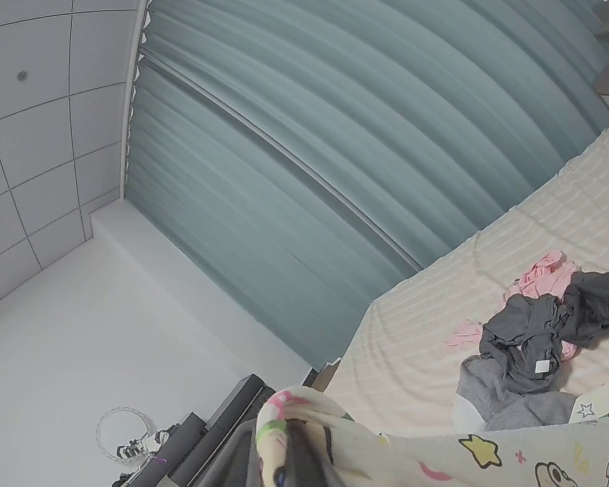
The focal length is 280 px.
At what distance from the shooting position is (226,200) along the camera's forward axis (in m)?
2.136

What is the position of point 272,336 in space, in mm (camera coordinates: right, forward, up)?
(-312, 2725, -941)

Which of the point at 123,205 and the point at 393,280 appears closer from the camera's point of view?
the point at 393,280

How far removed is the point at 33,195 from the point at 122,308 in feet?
4.684

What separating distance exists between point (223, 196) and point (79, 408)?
90.76 inches

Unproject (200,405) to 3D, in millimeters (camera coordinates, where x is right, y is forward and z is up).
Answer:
(-978, 2315, -1565)

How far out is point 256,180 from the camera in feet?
6.290

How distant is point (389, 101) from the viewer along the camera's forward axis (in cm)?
132.2

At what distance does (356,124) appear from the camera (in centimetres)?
145.0

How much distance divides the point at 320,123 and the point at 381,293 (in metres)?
1.149

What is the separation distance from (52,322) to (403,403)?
3086 millimetres

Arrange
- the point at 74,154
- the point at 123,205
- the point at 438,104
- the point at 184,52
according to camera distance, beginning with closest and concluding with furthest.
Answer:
the point at 438,104 < the point at 184,52 < the point at 74,154 < the point at 123,205

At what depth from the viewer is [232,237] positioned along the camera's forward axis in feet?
7.582

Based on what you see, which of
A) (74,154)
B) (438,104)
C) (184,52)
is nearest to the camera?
(438,104)

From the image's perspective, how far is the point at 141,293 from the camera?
269.1 centimetres

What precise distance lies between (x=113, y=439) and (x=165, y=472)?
66.9 centimetres

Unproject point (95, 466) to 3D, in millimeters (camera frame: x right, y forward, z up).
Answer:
(-1742, 1517, -1885)

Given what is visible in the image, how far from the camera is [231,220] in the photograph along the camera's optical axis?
7.308ft

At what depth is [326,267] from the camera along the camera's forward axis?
2021mm

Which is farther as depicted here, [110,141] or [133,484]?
[110,141]

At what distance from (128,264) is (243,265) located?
51.02 inches

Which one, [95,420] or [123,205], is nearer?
[95,420]

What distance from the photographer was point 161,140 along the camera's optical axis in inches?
83.61
